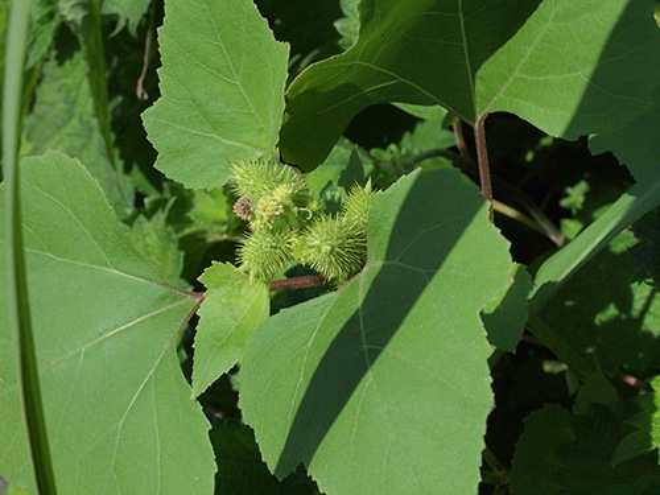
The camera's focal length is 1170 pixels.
### The spot at (x=654, y=359) farther than the reddish stem at (x=483, y=161) by?
1. 3.9 centimetres
2. 8.5 centimetres
2

### The spot at (x=654, y=320) farther than the spot at (x=305, y=140) by?
1. 9.8 centimetres
2. 19.0 centimetres
1

### How far off is the leaf with serrated edge at (x=226, y=321) from whoever took this picture?
1. 33.7 centimetres
2. 15.6 centimetres
1

### How far is the spot at (x=110, y=401) from where the picture was taken?
1. 54.5 centimetres
2. 135.4 centimetres
3. 34.6 centimetres
4. 85.9 centimetres
3

